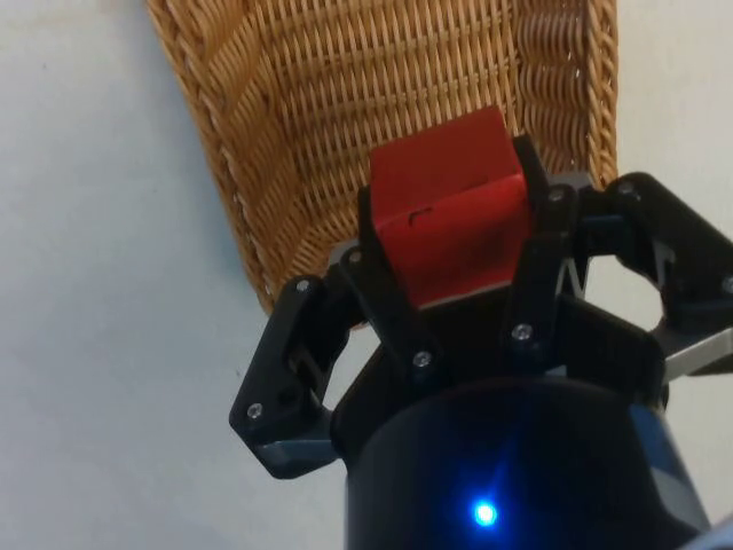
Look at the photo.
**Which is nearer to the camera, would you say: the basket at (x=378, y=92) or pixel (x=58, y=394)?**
That would be the basket at (x=378, y=92).

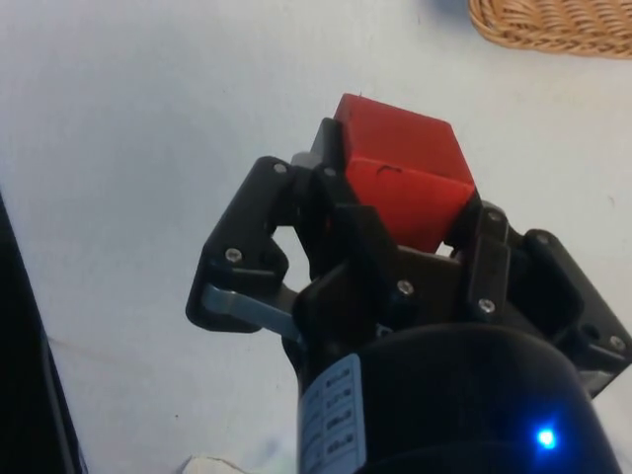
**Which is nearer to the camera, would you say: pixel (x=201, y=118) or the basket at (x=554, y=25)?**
That would be the basket at (x=554, y=25).

